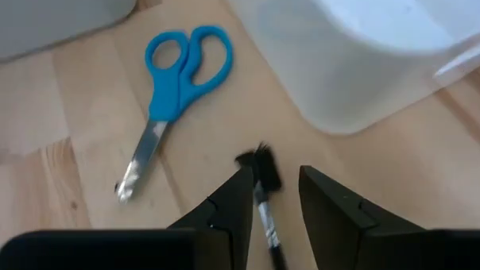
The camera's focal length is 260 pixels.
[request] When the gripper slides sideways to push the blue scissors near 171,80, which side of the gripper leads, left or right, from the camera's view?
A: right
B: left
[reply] B
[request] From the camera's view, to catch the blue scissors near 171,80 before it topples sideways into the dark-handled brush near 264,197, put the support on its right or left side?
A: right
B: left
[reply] A
